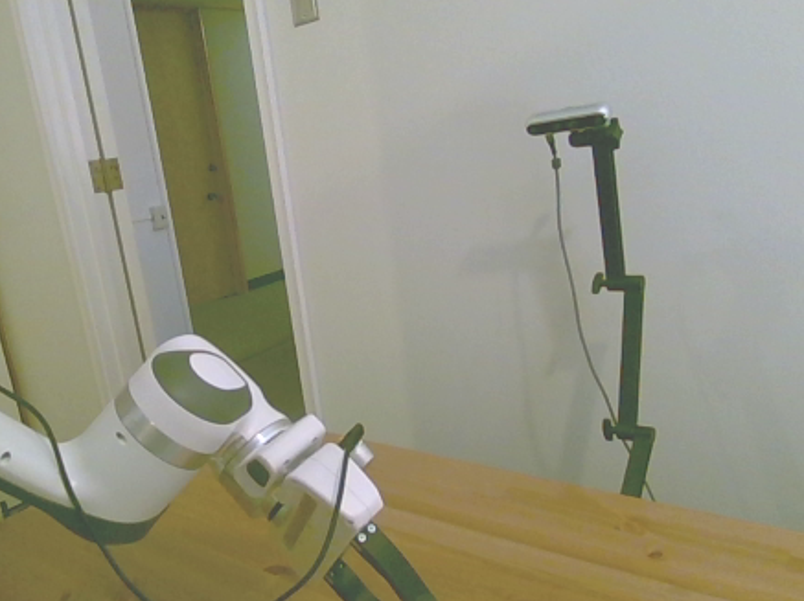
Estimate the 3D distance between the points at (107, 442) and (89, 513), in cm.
6.0
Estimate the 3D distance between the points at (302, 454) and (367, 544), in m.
0.090
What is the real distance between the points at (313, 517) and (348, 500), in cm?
6.2
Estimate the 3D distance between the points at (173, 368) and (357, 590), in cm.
27.6
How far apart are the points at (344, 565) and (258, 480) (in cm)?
13.5
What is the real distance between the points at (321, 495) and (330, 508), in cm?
1.6
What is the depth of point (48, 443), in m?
0.590
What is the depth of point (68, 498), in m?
0.574
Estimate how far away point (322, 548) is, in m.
0.638
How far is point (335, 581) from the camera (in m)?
0.679
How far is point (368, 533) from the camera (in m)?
0.595
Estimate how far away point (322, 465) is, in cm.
58.5
